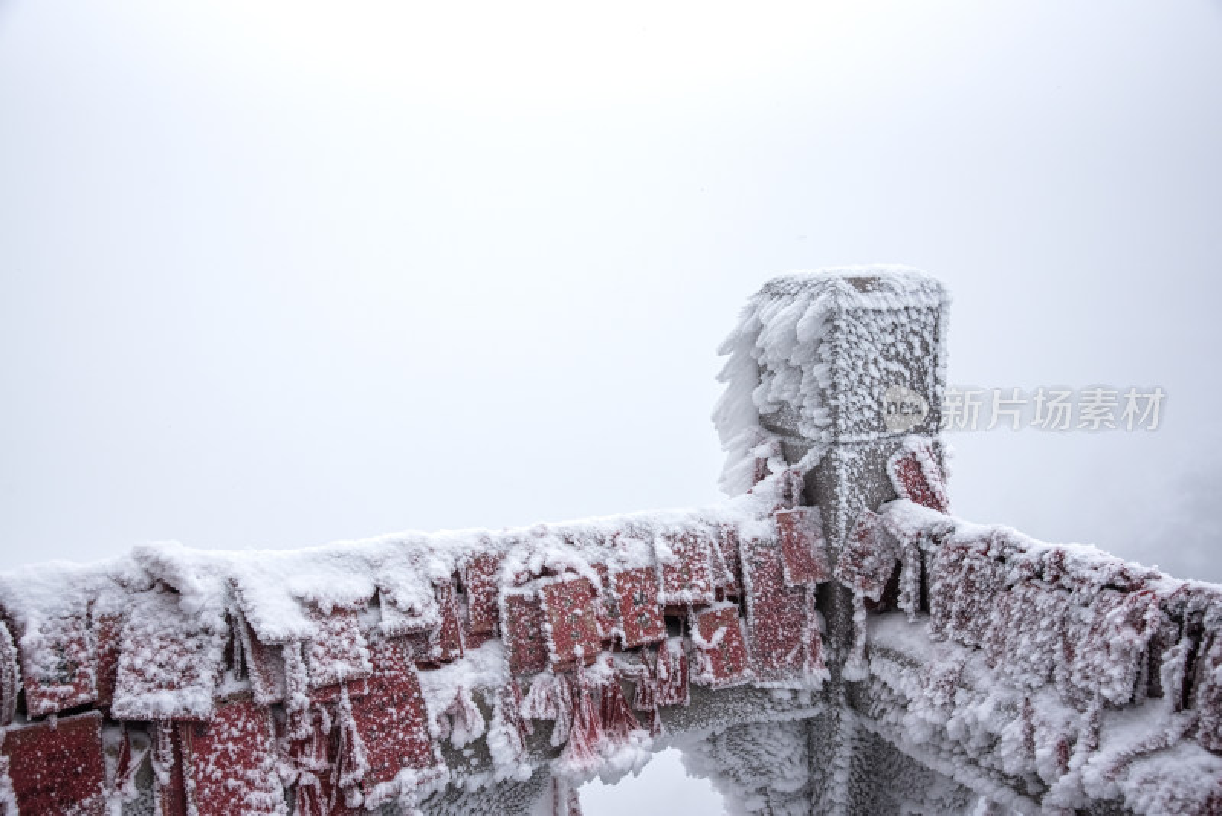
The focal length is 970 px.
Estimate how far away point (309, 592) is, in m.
0.828
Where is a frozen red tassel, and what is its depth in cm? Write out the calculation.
Position in the image: (584, 731)
Opposite edges: (579, 772), (587, 680)
Size in the image = √((587 - 579)² + (772 - 680)²) = 92 px
Actual size ≈ 8.7 cm
Distance from the camera = focal length × actual size / size in the image = 970 × 8.7 / 92 = 91.7 cm
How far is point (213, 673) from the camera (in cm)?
78.0
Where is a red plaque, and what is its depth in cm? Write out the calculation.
Position in the image: (773, 615)
Opposite edges: (759, 540), (785, 679)
Size in the image = √((785 - 759)² + (679 - 540)²) = 141 px
Actual size ≈ 14.9 cm
Distance from the camera = focal length × actual size / size in the image = 970 × 14.9 / 141 = 102.5 cm
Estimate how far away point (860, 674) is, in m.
1.016
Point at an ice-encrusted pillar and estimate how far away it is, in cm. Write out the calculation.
Position in the image: (834, 382)
Opposite edges: (737, 492), (901, 269)
Size in the image = √((901 - 737)² + (492 - 269)²) = 277 px
Actual size ≈ 30.2 cm
Distance from the camera = focal length × actual size / size in the image = 970 × 30.2 / 277 = 105.8 cm
